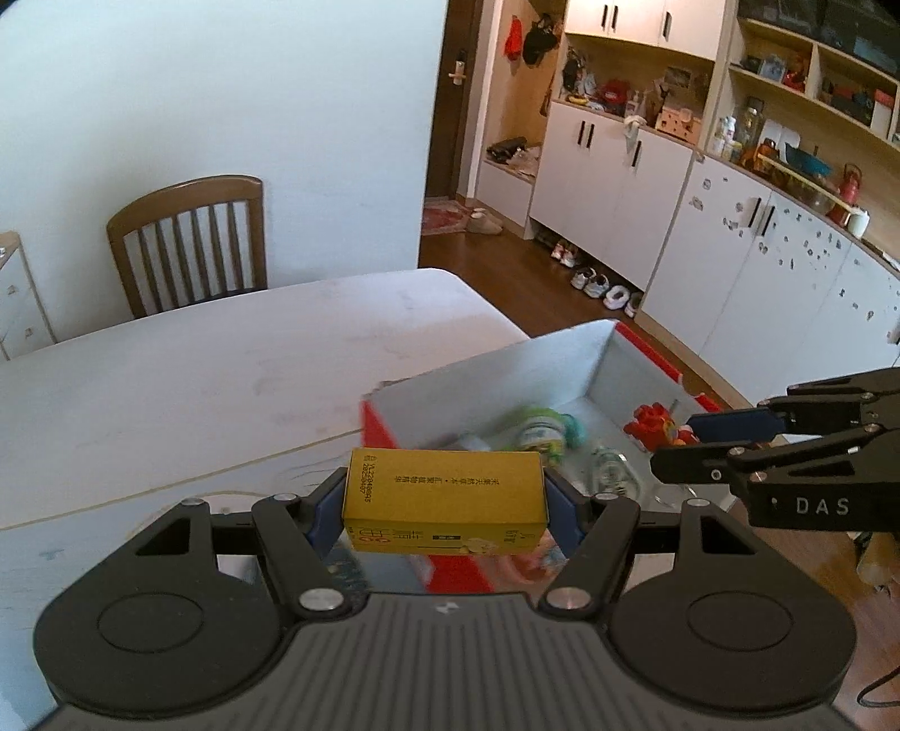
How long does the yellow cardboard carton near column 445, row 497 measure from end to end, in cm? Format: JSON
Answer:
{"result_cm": 6.5}
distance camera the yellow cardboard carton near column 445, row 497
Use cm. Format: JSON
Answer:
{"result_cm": 13.0}
